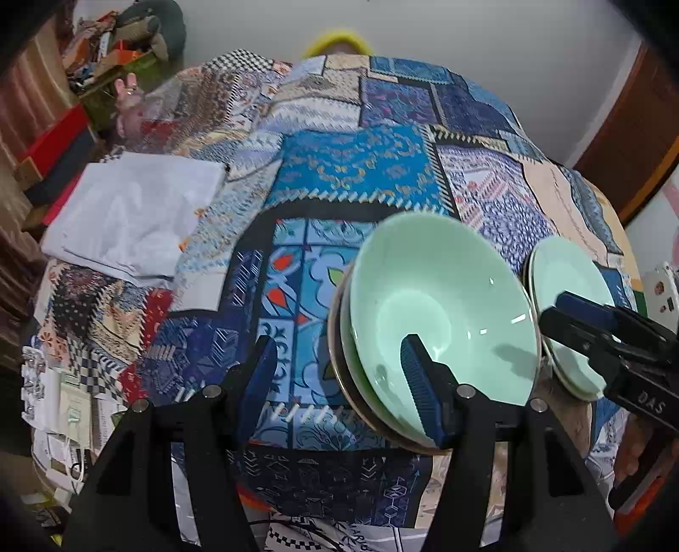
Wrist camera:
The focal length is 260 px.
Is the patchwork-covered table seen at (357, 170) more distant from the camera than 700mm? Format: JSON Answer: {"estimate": false}
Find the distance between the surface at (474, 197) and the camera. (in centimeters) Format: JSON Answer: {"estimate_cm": 29.0}
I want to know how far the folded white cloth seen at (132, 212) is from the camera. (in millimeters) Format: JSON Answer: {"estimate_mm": 383}
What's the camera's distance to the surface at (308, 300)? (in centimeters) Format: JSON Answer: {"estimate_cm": 20.0}
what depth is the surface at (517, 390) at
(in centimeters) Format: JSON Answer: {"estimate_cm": 13.1}
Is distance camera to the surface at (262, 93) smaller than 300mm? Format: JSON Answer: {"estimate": false}
